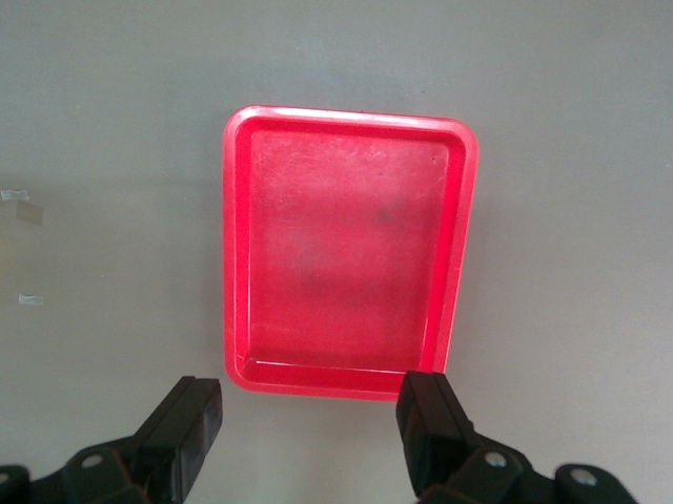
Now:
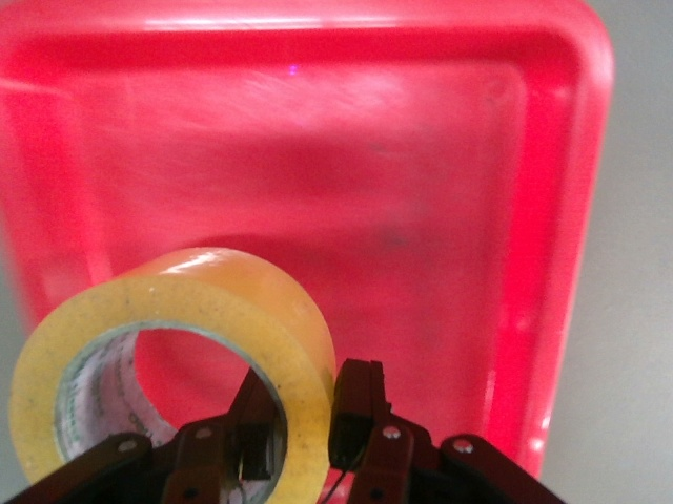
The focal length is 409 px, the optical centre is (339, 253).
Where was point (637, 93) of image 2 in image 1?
[502, 162]
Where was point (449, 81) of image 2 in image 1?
[415, 148]
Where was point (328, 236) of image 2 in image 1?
[354, 211]
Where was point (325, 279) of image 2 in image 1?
[351, 232]
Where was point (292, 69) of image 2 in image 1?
[348, 137]
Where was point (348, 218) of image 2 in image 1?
[365, 204]
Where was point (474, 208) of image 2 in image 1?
[424, 206]
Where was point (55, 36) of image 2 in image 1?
[261, 119]
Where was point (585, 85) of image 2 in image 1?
[467, 156]
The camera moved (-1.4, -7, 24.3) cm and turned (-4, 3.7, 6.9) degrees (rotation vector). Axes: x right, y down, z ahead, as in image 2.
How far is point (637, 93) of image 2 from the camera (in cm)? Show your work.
Match in image 1: (502, 162)
Lens distortion: small
Corrected for the turn = (502, 162) rotated by (4, -3.7, -6.9) degrees = (461, 117)
Parallax in x = 461 - 637 = -176 px
Pixels from centre = 461 - 339 = 122 px
Depth = (focal length * move right - pixels from centre * move ahead) / parallax = (409 * (-1.4) - 122 * 24.3) / (-176) = (-572.6 - 2964.6) / (-176) = -3537.2 / (-176) = 20.1 cm
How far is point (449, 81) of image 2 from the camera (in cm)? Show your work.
Match in image 1: (415, 148)
Lens distortion: small
Corrected for the turn = (415, 148) rotated by (4, -3.7, -6.9) degrees = (374, 111)
Parallax in x = 374 - 449 = -75 px
Pixels from centre = 374 - 339 = 35 px
Depth = (focal length * move right - pixels from centre * move ahead) / parallax = (409 * (-1.4) - 35 * 24.3) / (-75) = (-572.6 - 850.5) / (-75) = -1423.1 / (-75) = 19.0 cm
